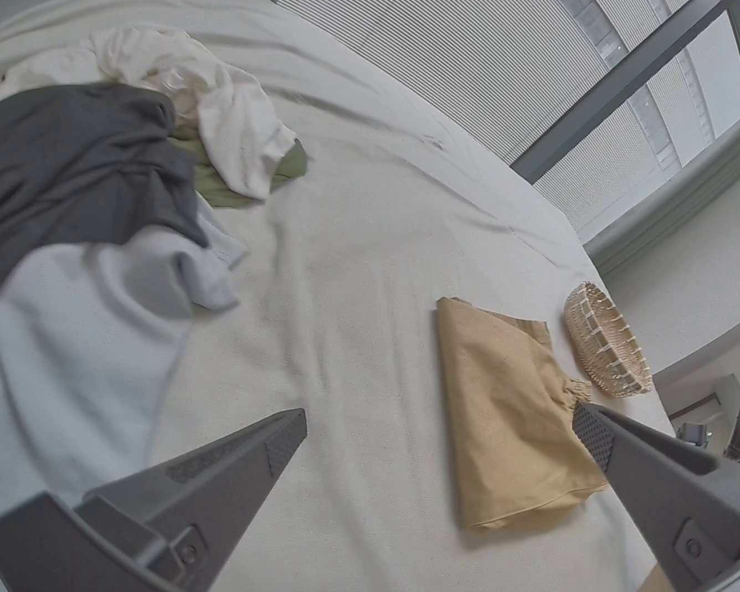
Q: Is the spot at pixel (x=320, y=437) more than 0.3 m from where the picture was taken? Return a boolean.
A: False
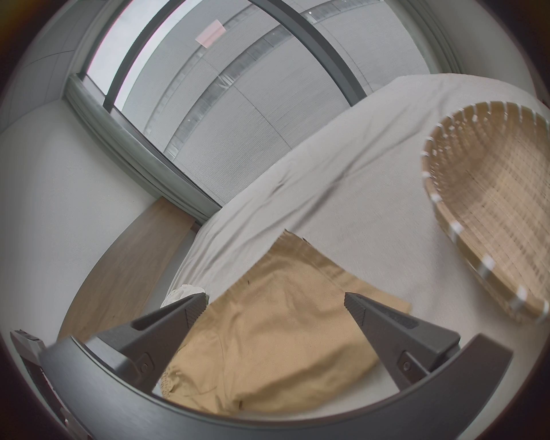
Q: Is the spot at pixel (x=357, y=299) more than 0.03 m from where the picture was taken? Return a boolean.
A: True
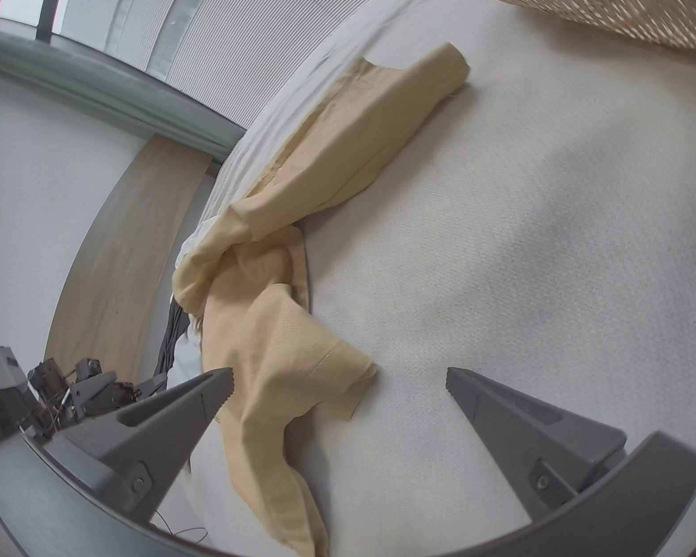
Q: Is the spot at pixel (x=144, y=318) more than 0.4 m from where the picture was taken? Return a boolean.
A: True
